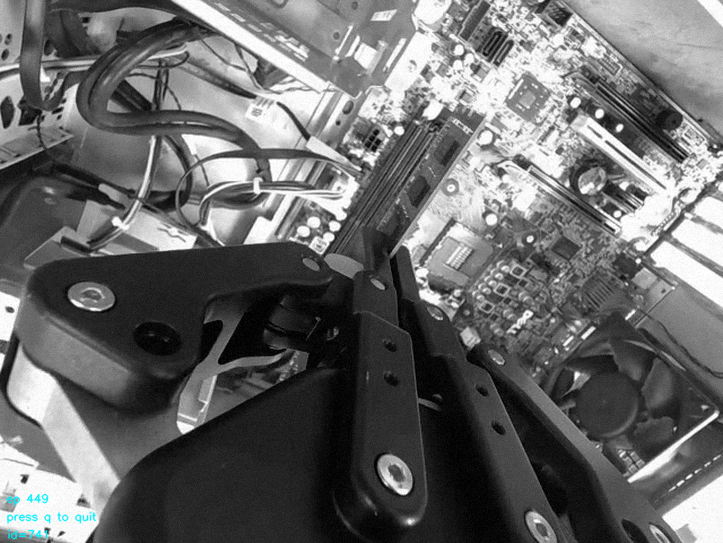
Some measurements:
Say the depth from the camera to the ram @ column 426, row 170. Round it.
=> about 16 cm
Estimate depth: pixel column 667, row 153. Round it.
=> about 30 cm
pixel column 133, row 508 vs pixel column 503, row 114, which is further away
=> pixel column 503, row 114
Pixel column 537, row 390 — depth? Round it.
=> about 11 cm
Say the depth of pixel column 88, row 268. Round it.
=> about 7 cm
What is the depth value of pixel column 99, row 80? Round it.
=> about 16 cm
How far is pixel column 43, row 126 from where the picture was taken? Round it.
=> about 25 cm
